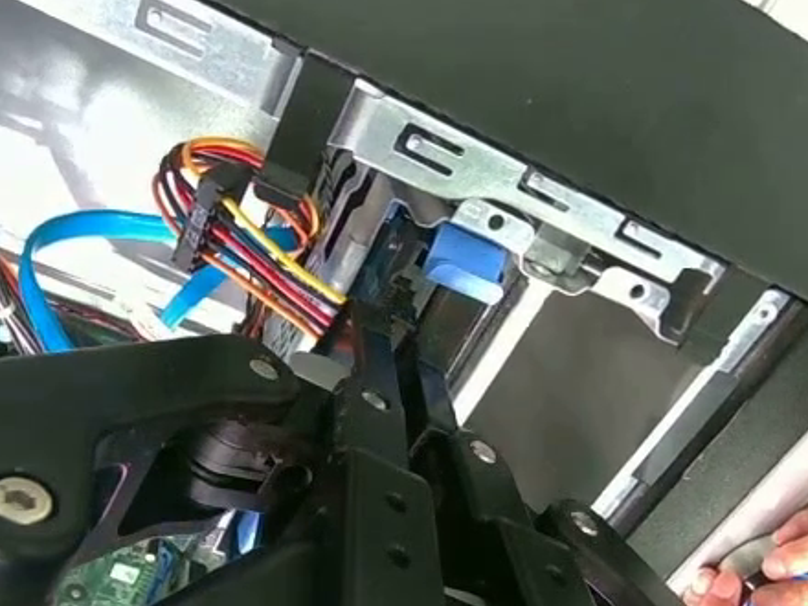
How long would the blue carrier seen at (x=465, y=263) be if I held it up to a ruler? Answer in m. 0.016
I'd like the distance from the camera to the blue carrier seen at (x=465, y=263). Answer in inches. 5.9
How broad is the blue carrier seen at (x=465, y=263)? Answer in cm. 1.2
